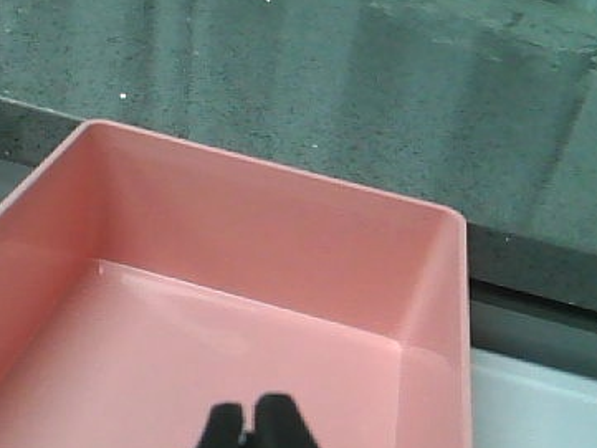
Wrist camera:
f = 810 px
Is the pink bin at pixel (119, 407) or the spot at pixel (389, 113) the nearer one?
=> the pink bin at pixel (119, 407)
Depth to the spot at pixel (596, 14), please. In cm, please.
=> roughly 107.2 centimetres
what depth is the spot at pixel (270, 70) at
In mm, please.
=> roughly 662 millimetres
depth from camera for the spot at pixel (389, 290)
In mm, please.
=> roughly 524 millimetres
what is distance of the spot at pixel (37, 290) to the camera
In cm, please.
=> roughly 45.7 centimetres
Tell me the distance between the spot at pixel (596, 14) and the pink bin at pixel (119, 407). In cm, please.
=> roughly 87.3 centimetres
